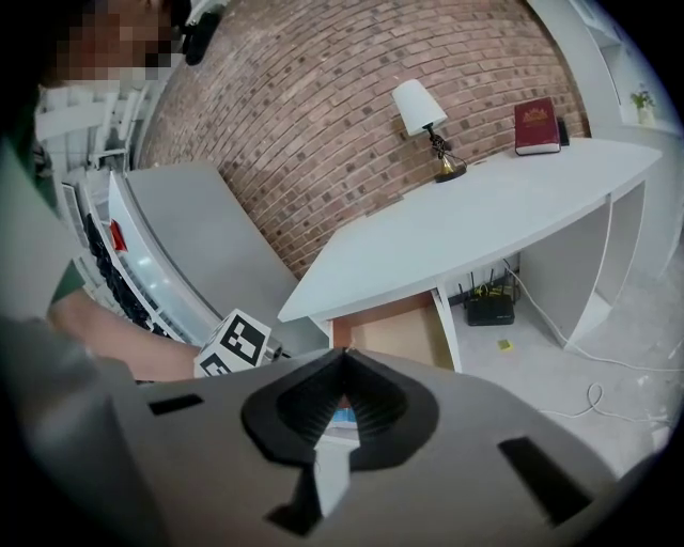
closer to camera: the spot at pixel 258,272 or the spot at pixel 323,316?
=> the spot at pixel 323,316
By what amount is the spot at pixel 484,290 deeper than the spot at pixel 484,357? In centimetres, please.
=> 20.1 centimetres
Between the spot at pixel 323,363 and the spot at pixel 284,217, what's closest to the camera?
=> the spot at pixel 323,363
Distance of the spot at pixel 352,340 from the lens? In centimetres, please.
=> 48.9 centimetres
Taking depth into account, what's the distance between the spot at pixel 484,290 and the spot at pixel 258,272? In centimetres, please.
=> 126.0 centimetres
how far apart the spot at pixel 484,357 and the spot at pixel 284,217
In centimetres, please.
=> 126.8 centimetres
